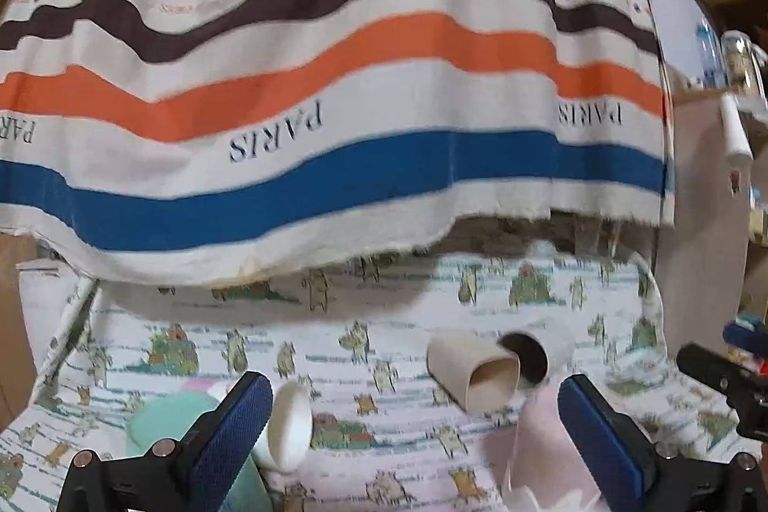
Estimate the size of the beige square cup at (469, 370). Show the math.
Physical size ≈ 12.1 cm
Opposite edges: (427, 346), (512, 395)
Size in pixels = √((512 - 427)² + (395 - 346)²) = 98 px
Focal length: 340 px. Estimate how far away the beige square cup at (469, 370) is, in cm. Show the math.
Distance = focal length × physical size / size in pixels = 340 × 12.1 / 98 = 42.0 cm
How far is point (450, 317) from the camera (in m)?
0.451
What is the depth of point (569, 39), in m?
0.435
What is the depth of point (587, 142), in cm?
47.1
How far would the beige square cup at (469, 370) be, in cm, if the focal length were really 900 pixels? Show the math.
Distance = focal length × physical size / size in pixels = 900 × 12.1 / 98 = 111.1 cm
